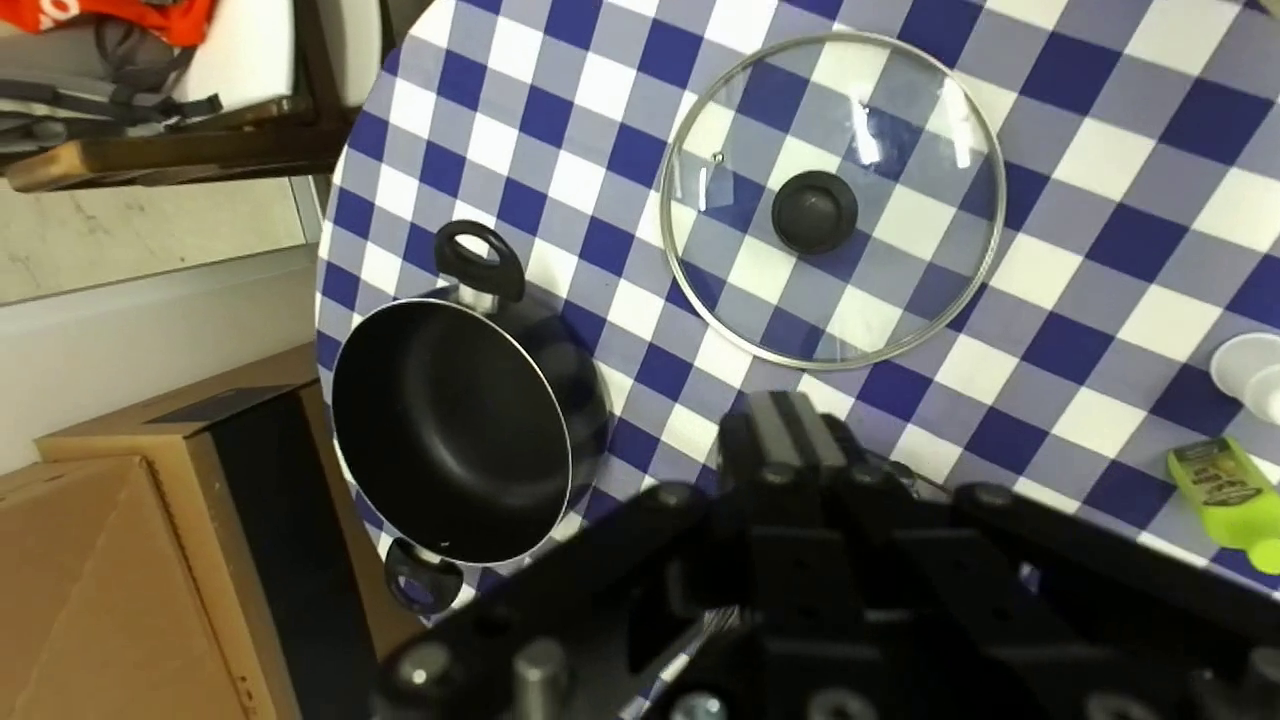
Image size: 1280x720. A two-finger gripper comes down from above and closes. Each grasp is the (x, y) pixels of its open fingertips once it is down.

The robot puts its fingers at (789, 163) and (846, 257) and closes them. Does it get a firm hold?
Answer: Yes

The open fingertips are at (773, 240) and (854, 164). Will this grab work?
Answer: Yes

